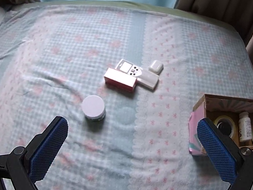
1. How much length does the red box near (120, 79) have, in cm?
11.0cm
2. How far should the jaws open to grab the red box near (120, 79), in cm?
5.3cm
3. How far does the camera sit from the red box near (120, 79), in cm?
49.8cm
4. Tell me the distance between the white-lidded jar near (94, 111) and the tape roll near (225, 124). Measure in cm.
40.8cm
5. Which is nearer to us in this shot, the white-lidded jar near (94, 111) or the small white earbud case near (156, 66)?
the white-lidded jar
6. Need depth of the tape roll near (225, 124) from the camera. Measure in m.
0.406m
